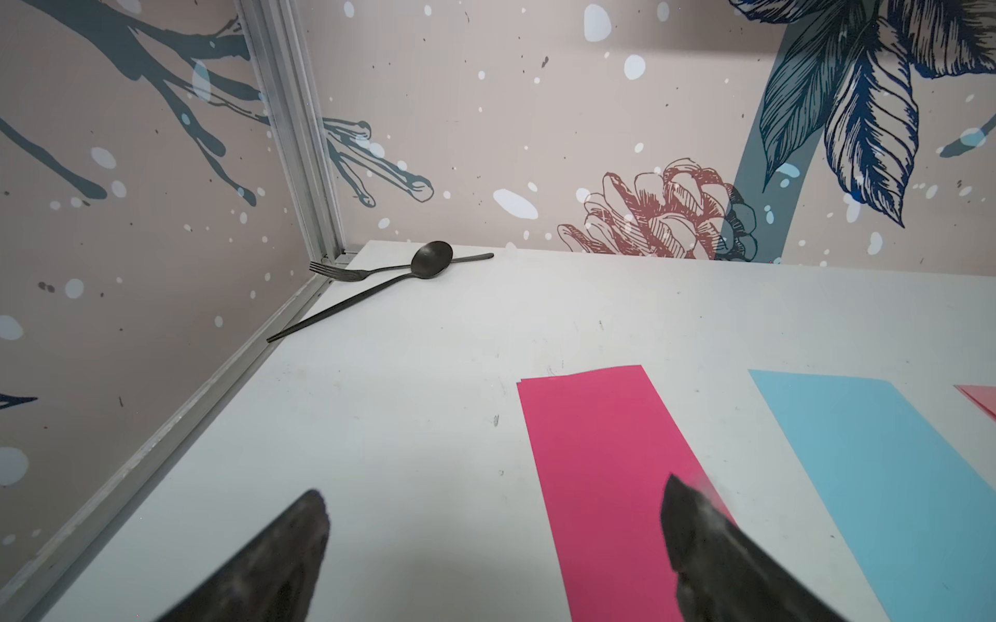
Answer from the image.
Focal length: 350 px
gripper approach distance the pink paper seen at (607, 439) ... 4.5 inches.
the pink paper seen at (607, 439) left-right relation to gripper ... Right.
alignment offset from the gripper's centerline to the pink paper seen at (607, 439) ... 3.0 inches to the right, then 3.9 inches down.
